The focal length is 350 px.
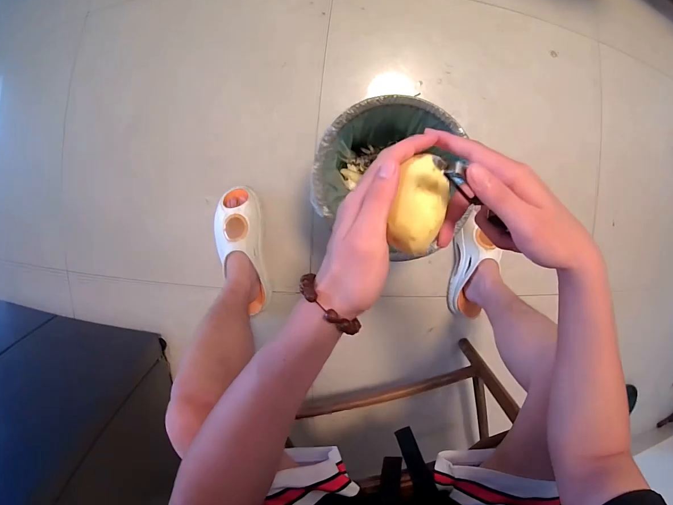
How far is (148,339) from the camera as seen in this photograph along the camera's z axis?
849mm

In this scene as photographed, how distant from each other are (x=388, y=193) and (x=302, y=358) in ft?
0.454

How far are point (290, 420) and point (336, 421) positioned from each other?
0.774 metres

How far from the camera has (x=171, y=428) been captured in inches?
12.39

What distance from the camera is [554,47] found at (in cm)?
70.4

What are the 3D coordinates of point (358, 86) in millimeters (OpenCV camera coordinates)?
(41, -384, 747)

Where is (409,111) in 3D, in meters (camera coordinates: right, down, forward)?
(0.114, -0.231, 0.529)

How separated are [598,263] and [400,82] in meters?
0.662

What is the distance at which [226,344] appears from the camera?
1.575 feet

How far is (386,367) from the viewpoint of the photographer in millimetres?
905

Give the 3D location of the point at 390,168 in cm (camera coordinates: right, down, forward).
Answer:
(3.7, -5.9, 23.8)

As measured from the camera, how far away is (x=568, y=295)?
9.98 inches

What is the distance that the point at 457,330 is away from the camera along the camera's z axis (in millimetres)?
888

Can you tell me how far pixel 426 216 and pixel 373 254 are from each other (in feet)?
0.190

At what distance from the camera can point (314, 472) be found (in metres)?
0.380

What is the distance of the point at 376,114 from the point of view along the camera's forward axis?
0.540 metres
